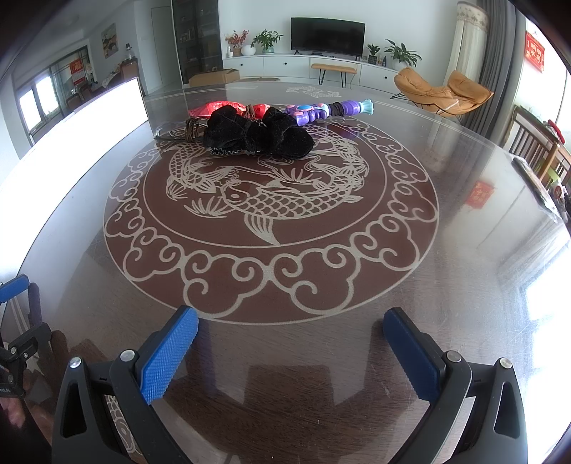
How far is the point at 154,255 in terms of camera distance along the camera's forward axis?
0.128m

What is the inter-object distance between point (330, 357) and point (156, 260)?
0.396 ft

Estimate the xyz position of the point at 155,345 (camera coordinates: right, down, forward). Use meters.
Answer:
(-0.053, 0.039, 0.068)

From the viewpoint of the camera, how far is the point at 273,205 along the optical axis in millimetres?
153

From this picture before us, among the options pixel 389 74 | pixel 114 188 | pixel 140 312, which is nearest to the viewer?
pixel 140 312

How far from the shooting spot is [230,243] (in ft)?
0.438

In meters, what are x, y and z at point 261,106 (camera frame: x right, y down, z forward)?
(-0.033, -0.163, 0.217)

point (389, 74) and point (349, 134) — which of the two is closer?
point (349, 134)

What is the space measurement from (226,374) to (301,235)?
0.300ft

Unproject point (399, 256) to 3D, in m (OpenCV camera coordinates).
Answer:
(0.070, 0.007, 0.128)

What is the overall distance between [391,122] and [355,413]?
34.4cm

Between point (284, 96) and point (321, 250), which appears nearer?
point (321, 250)

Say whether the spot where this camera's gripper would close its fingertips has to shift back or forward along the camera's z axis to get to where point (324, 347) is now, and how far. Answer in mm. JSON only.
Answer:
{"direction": "back", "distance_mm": 32}

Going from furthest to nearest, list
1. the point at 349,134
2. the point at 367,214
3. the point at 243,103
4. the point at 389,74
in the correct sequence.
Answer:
the point at 389,74 > the point at 243,103 > the point at 349,134 > the point at 367,214

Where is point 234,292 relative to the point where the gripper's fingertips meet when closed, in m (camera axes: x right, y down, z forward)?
(-0.031, -0.011, -0.015)

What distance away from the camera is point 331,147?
0.204m

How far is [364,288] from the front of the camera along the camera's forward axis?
11.6cm

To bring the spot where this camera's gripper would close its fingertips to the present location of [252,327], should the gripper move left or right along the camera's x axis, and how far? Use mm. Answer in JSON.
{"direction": "left", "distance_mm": 20}

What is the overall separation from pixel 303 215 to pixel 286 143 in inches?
2.75

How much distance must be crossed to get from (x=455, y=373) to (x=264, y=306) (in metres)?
0.093

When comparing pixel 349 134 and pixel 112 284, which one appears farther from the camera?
pixel 349 134

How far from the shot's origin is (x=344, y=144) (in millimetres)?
209

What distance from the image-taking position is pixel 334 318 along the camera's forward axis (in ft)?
0.348

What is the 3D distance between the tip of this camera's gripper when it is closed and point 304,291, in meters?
0.020

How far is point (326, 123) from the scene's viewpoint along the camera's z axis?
0.243 meters

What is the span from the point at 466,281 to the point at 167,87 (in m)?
4.503

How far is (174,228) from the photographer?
0.141 m
